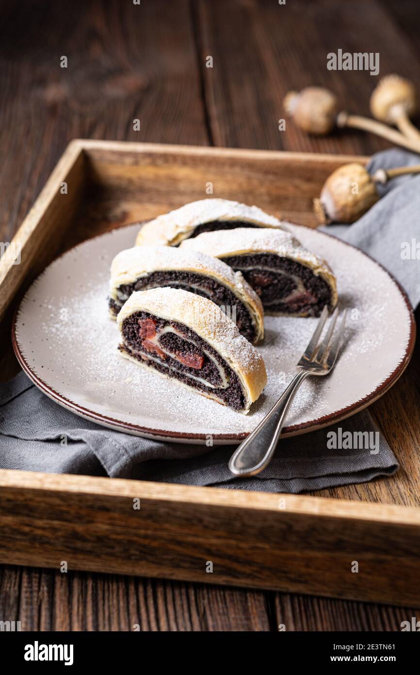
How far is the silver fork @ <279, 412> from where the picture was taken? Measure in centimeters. Maybe 58.7 centimeters.
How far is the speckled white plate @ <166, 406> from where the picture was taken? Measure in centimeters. Maybe 61.2 centimeters.
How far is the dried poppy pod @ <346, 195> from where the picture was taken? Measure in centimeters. Maybe 78.5 centimeters.
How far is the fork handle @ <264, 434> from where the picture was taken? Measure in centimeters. Maybe 57.3 centimeters.
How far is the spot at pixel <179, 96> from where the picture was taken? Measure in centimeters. Maybe 104.2 centimeters.
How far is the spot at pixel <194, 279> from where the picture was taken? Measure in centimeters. Maybe 66.2 centimeters.
